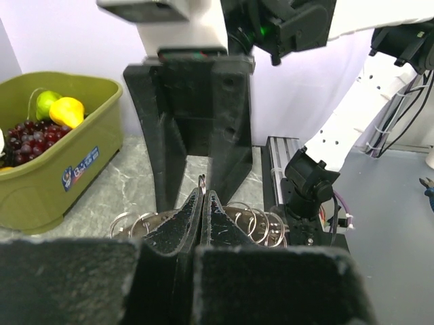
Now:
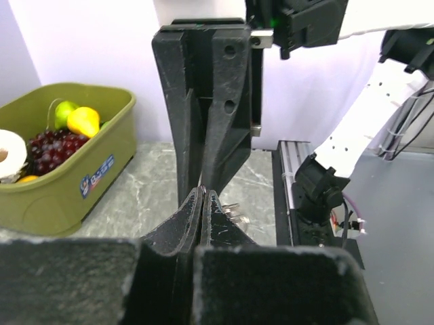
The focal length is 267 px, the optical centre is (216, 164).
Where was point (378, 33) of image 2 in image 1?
[367, 31]
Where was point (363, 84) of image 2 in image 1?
[353, 78]
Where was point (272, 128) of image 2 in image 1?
[261, 124]
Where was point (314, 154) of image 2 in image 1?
[304, 148]
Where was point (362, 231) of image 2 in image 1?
[350, 226]
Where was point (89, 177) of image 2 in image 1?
[72, 168]
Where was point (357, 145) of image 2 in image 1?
[347, 139]
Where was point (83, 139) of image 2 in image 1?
[66, 130]
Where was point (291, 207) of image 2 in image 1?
[280, 202]
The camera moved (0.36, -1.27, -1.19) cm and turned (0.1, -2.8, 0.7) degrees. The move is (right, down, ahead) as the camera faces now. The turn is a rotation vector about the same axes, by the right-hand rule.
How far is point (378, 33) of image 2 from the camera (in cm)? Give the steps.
In image 1: (367, 31)
Lens distortion: small
With the camera's turn undone = (367, 31) rotated by (-0.1, 2.8, -0.7) degrees = (383, 26)
Disparity in y = 26 − 33 = -7 px, too small to triangulate
Depth by eye ≈ 60.0 cm
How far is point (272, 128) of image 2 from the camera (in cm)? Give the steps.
In image 1: (261, 124)
Lens distortion: small
With the camera's turn undone = (261, 124) rotated by (-0.1, 2.8, -0.7) degrees = (274, 123)
Disparity in y = 123 − 128 = -5 px, too small to triangulate
Depth by eye ≈ 78.0 cm
